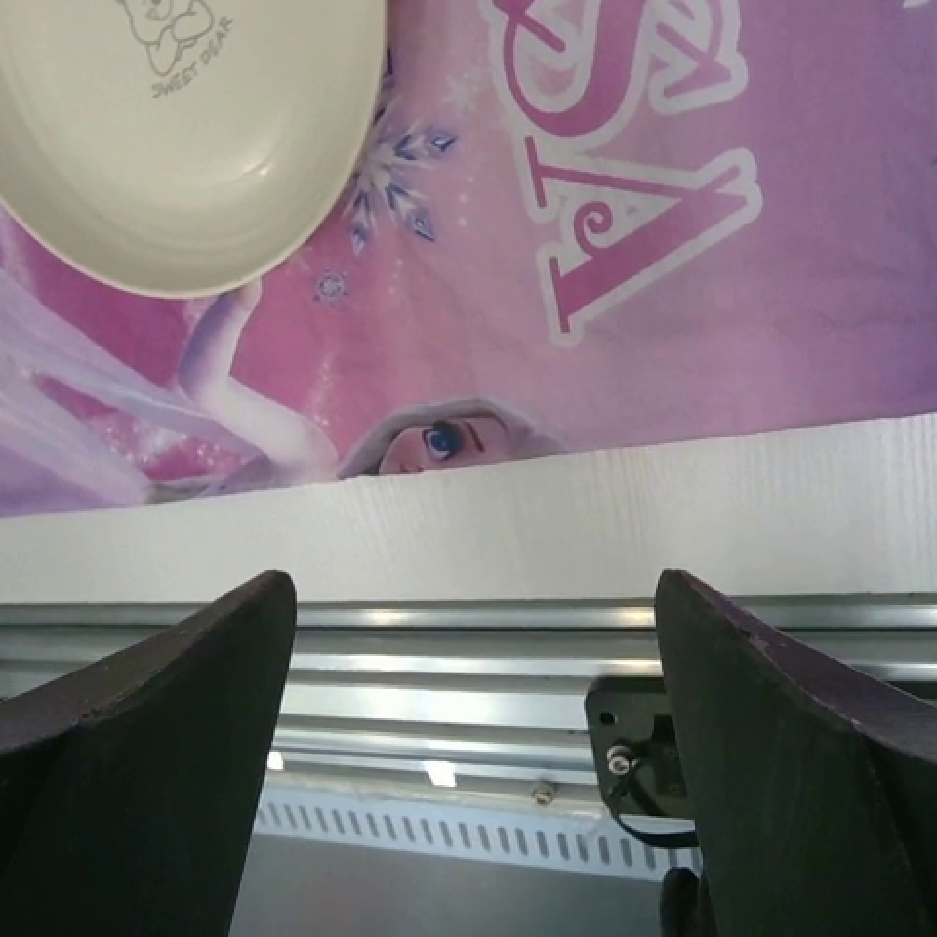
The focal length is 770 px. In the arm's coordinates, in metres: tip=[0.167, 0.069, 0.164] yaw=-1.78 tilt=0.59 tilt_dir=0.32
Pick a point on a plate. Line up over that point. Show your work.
Plate: pixel (172, 141)
Where the gripper would land: (608, 388)
Gap right in the picture ≈ -0.176 m
Gap up in the picture ≈ 0.085 m
Picture right, in the arm's axes = (cos(yaw), sin(yaw)) = (cos(-1.78), sin(-1.78)) = (-0.208, -0.978)
Picture up, in the arm's axes = (-sin(yaw), cos(yaw)) = (0.978, -0.208)
Move = gap right · picture right + gap up · picture up = -0.176 · (-0.208, -0.978) + 0.085 · (0.978, -0.208) = (0.120, 0.154) m
Goal = tip + move = (0.167, 0.069) + (0.120, 0.154) = (0.287, 0.223) m
Length of the move = √(0.120² + 0.154²) = 0.195 m
Lined up already (within 0.02 m)? 0.195 ≥ 0.02, so no
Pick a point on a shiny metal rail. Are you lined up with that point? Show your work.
Shiny metal rail: pixel (403, 692)
Where the gripper would land: (608, 388)
Gap right in the picture ≈ -0.093 m
Gap up in the picture ≈ -0.166 m
Picture right, in the arm's axes = (cos(yaw), sin(yaw)) = (cos(-1.78), sin(-1.78)) = (-0.208, -0.978)
Picture up, in the arm's axes = (-sin(yaw), cos(yaw)) = (0.978, -0.208)
Move = gap right · picture right + gap up · picture up = -0.093 · (-0.208, -0.978) + (-0.166) · (0.978, -0.208) = (-0.143, 0.125) m
Goal = tip + move = (0.167, 0.069) + (-0.143, 0.125) = (0.024, 0.194) m
Length of the move = √((-0.143)² + 0.125²) = 0.190 m
Lined up (within 0.02 m)? 0.190 ≥ 0.02, so no
